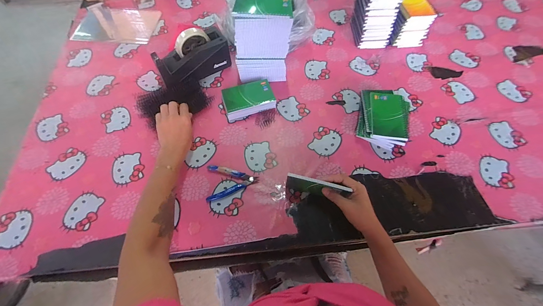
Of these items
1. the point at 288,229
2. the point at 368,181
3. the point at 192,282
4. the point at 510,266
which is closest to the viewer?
the point at 288,229

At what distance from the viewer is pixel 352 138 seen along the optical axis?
0.616m

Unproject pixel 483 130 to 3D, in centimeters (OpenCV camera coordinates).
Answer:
(56.9, -6.0, 63.3)

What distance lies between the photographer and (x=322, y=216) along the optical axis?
528 mm

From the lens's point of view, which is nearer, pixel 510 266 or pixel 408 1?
pixel 408 1

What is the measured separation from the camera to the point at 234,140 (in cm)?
60.8

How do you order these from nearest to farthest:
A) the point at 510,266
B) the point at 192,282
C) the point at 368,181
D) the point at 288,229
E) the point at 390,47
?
the point at 288,229
the point at 368,181
the point at 390,47
the point at 192,282
the point at 510,266

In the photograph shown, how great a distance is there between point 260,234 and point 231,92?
0.370 meters

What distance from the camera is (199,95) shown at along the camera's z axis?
0.654m

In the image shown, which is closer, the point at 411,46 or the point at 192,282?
the point at 411,46

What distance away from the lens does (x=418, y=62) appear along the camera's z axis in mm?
743

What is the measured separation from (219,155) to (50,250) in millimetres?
390

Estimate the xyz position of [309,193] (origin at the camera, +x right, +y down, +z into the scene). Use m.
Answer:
(0.087, 0.093, 0.545)

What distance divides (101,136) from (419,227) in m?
0.798

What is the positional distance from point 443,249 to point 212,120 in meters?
1.572

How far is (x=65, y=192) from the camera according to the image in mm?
551

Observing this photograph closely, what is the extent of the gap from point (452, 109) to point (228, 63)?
0.659 meters

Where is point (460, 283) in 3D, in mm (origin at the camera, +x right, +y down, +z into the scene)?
(1071, 742, 1339)

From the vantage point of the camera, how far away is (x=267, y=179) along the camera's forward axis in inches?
22.04

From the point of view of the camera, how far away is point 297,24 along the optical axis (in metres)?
0.711

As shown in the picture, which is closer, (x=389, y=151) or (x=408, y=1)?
(x=389, y=151)

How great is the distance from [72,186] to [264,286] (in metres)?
0.519

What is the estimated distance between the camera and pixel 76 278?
48.1 cm
